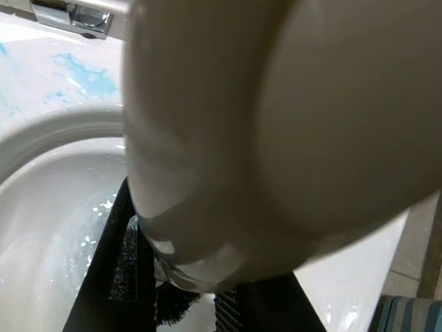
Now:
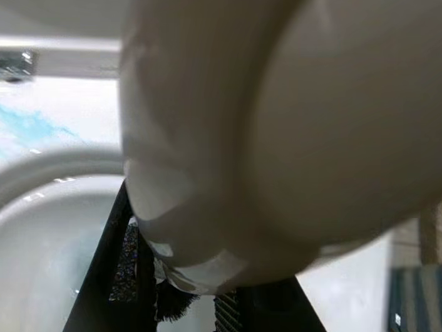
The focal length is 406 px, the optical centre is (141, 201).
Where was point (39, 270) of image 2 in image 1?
[66, 214]
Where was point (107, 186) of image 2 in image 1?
hidden
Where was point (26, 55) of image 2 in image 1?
[105, 15]
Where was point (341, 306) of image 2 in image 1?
[332, 304]
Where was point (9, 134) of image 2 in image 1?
[74, 83]
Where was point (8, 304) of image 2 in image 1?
[32, 237]
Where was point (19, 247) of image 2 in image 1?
[54, 188]
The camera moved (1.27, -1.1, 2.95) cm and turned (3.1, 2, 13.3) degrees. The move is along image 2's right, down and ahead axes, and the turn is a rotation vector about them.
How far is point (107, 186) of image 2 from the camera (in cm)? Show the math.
Same point in image 1: hidden, so can't triangulate
Depth by eye ≈ 35.4 cm
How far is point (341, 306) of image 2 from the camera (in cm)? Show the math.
Same point in image 1: (332, 304)
Lens distortion: small
Corrected for the turn = (332, 304) rotated by (-3.1, -2, -13.3) degrees = (338, 280)
Shift in y = 280 - 306 = -26 px
Pixels from centre = 280 - 201 = 79 px
Depth = (focal length × move down - pixels from centre × move ahead) / shift = (406 × (-1.1) - 79 × 2.95) / (-26) = (-446.6 - 233.05) / (-26) = -679.65 / (-26) = 26.1 cm
